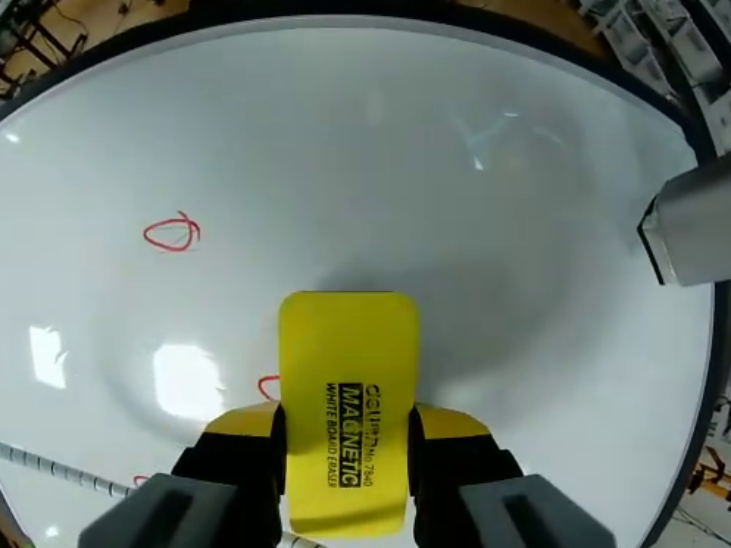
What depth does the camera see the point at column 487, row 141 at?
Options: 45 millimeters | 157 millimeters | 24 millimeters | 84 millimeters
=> 157 millimeters
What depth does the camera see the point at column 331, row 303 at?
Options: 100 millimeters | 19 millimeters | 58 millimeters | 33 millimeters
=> 100 millimeters
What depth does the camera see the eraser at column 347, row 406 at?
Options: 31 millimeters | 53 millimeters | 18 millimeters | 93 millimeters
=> 93 millimeters
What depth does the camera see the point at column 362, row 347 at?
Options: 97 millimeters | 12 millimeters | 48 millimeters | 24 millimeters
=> 97 millimeters
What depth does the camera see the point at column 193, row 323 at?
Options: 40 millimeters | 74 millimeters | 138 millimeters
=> 138 millimeters
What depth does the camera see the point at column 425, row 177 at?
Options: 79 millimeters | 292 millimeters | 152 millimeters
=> 152 millimeters
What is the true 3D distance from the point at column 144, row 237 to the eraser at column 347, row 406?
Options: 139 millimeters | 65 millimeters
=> 139 millimeters
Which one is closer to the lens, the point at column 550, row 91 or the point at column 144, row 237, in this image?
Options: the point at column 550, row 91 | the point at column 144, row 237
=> the point at column 144, row 237
